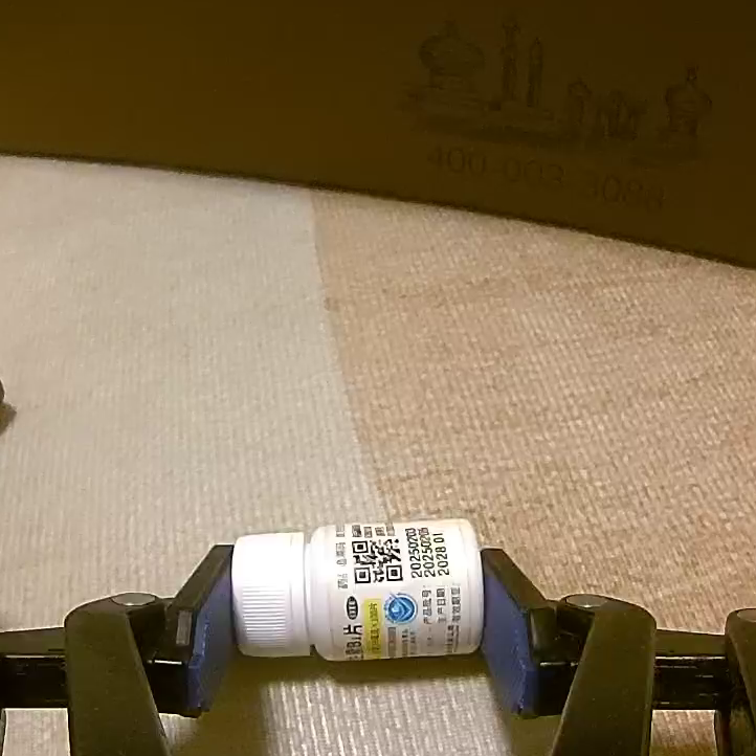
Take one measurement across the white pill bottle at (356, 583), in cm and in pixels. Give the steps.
True size ≈ 2.3 cm
Edge pixels: (354, 523), (360, 660)
Size in the image = √((360 − 354)² + (660 − 523)²) = 137 px
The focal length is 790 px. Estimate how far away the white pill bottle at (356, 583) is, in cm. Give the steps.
Depth = focal length × true size / size in the image = 790 × 2.3 / 137 = 13.3 cm
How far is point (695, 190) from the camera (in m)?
0.22
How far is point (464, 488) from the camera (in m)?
0.18
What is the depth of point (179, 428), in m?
0.20
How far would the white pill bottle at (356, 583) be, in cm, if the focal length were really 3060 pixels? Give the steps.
Depth = focal length × true size / size in the image = 3060 × 2.3 / 137 = 51.4 cm
